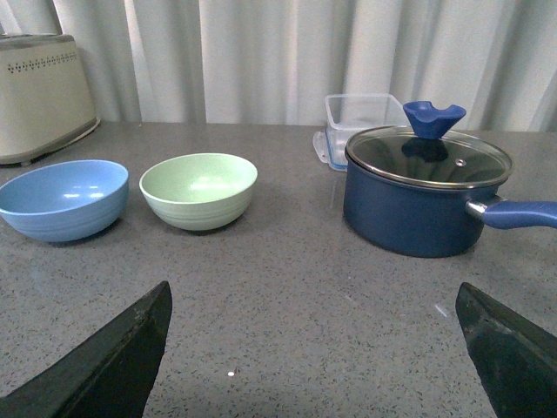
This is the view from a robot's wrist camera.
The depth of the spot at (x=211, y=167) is 45.9 centimeters.
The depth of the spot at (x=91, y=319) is 28.4 centimeters.
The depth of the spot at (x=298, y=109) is 73.1 centimeters.
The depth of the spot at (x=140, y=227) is 40.2 centimeters.
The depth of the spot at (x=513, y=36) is 66.2 centimeters.
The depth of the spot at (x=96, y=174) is 43.3 centimeters.
